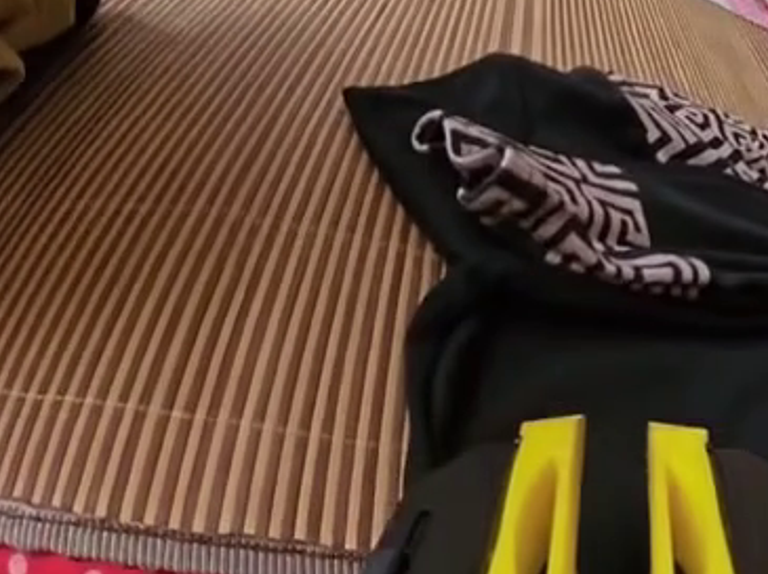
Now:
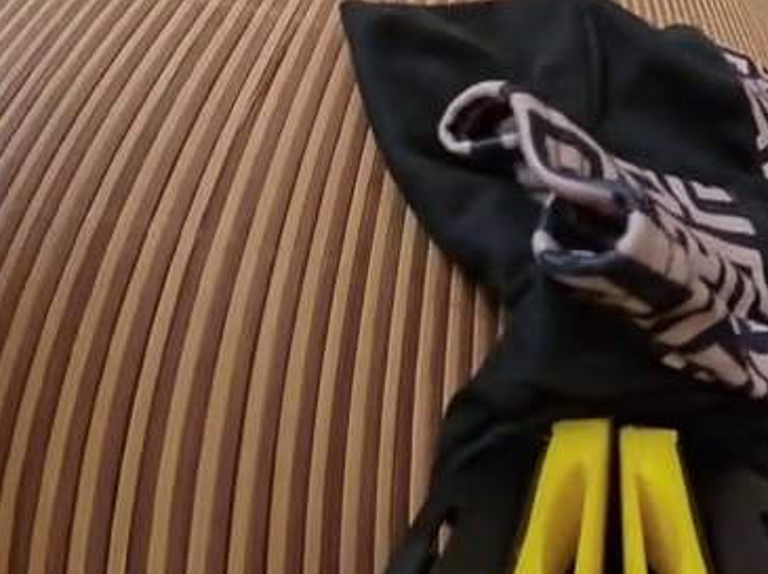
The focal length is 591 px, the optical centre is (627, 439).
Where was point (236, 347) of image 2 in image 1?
[362, 187]
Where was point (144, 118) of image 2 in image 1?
[304, 106]
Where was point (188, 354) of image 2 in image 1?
[340, 188]
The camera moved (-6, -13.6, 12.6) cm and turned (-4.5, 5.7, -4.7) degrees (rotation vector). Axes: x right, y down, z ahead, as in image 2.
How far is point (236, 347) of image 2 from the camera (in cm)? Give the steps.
Match in image 1: (362, 187)
Lens distortion: too large to triangulate
Depth ~ 11.1 cm
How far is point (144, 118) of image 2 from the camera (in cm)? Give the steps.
Match in image 1: (304, 106)
Lens distortion: too large to triangulate
Depth ~ 11.2 cm
